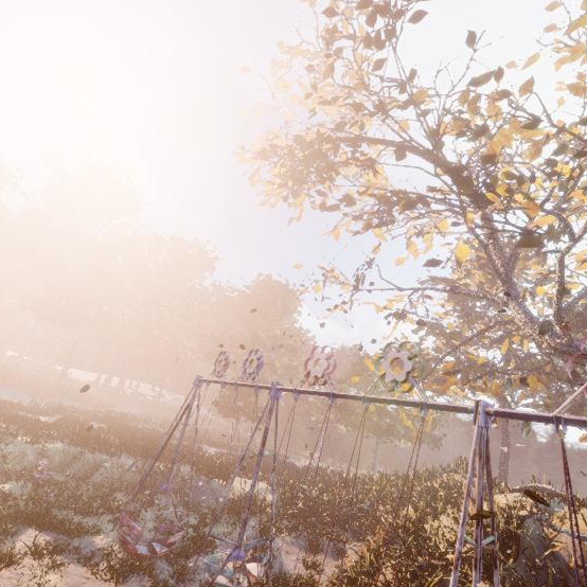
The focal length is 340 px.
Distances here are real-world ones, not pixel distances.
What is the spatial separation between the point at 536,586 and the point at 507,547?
0.94 m

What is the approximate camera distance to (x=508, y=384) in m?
5.66

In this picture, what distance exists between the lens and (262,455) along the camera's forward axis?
9.70 m

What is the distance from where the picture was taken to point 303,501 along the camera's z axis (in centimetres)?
1942

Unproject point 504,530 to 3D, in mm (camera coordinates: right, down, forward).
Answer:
(6281, 7086, 10225)

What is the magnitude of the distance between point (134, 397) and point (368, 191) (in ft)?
250

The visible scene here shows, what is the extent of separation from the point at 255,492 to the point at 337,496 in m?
6.68

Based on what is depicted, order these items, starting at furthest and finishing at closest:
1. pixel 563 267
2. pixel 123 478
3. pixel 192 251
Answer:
pixel 192 251, pixel 123 478, pixel 563 267

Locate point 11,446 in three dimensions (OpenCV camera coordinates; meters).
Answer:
(-13.89, 7.52, 15.80)

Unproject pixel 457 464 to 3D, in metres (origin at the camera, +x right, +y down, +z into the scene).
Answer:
(10.44, 11.01, 21.96)

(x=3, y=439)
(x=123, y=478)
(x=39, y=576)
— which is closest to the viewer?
(x=39, y=576)

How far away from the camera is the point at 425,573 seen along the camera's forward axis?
1040 cm

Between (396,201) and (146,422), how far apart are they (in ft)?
129

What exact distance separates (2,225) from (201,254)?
110 feet

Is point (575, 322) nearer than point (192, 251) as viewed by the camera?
Yes

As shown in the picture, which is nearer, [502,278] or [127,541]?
[127,541]

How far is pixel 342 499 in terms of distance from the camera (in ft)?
70.1

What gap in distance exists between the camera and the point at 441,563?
10506 millimetres

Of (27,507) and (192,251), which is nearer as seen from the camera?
(27,507)

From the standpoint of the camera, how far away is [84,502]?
549 inches

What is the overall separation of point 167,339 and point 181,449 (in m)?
49.6

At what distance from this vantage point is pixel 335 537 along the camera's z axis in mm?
17485

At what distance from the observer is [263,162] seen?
81.6 ft
